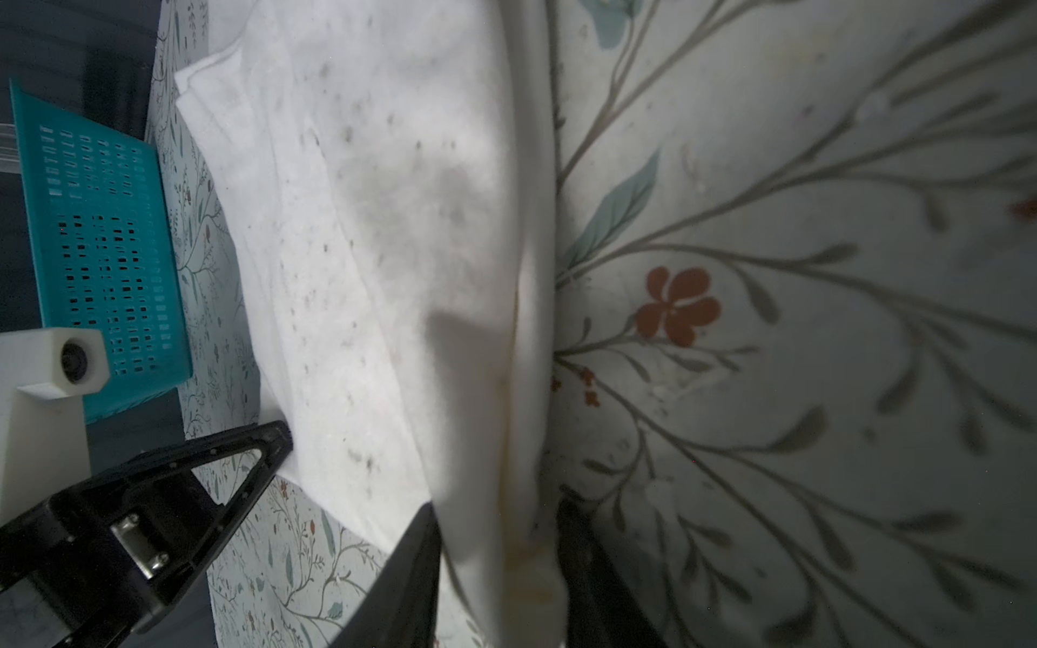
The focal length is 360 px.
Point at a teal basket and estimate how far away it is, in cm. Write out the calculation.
Location: (95, 206)
Edges: (79, 116), (127, 408)
Size in the image = sqrt((127 - 79)**2 + (408 - 116)**2) = 296 px
Real size ~ 30.3 cm
Depth = focal length * real size / size in the image = 360 * 30.3 / 296 = 36.9 cm
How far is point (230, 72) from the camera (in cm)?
15.4
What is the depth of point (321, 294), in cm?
13.1
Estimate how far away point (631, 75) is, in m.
0.074
